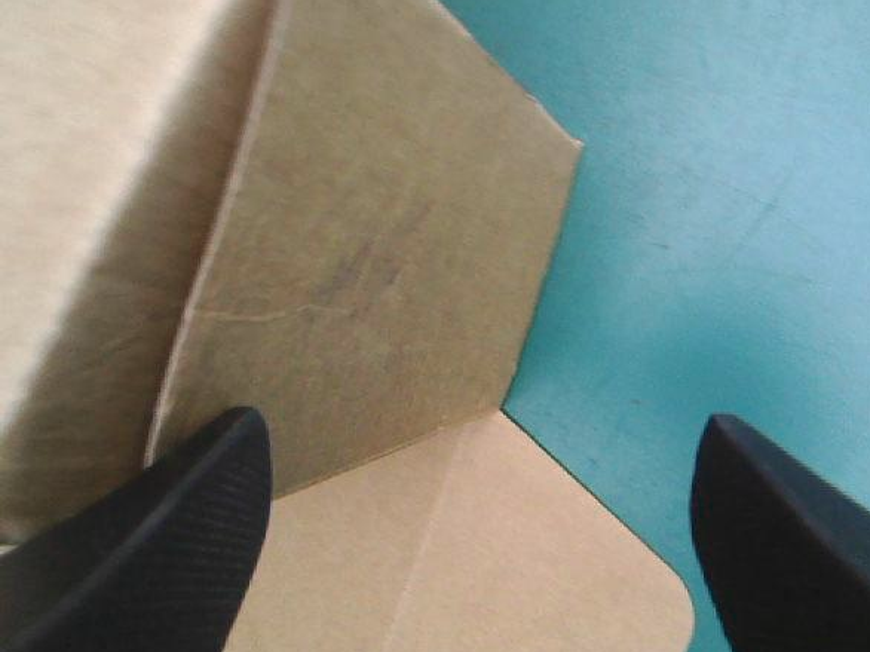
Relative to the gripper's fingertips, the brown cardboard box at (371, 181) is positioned 0.020 m left, 0.041 m up and 0.030 m forward.
